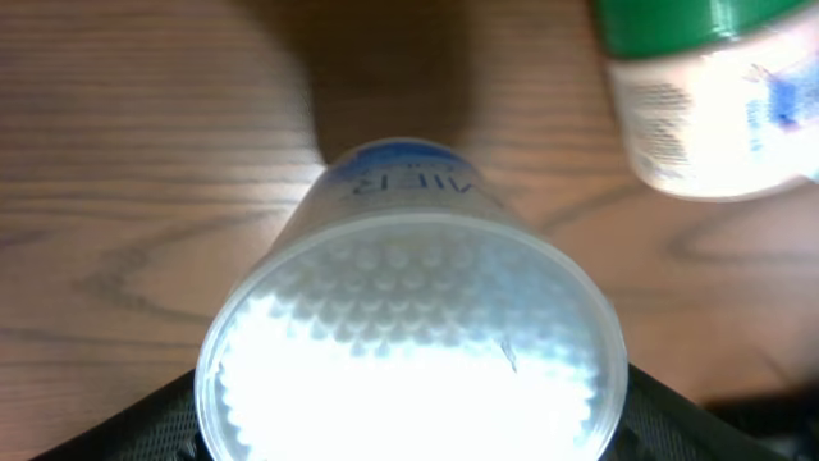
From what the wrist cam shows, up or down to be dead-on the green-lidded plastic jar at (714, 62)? Up
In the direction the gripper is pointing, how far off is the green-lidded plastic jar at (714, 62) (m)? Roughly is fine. 0.06 m
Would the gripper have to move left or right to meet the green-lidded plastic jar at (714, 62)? Right
